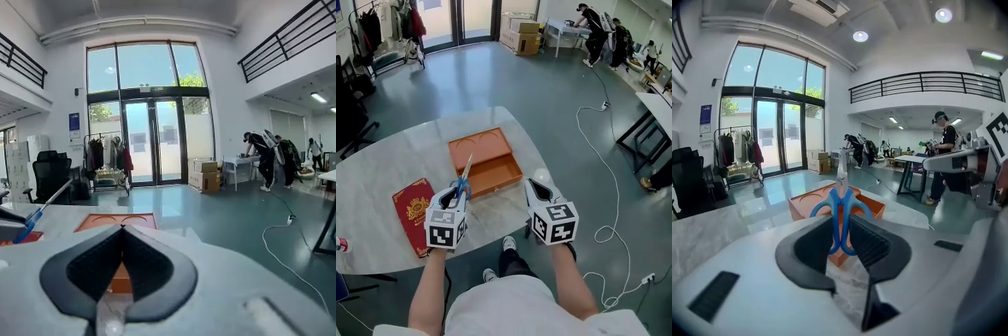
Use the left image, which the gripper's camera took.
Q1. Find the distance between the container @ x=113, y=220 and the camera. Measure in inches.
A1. The container @ x=113, y=220 sits about 14.9 inches away.

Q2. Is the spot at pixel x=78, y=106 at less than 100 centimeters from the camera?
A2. nope

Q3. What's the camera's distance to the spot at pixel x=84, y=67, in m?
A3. That's 2.400 meters.

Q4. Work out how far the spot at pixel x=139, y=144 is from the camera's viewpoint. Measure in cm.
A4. It's 322.4 centimeters away.

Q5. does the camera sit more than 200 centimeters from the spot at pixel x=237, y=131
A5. yep

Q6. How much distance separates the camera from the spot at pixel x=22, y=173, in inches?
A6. Estimated at 73.2 inches.

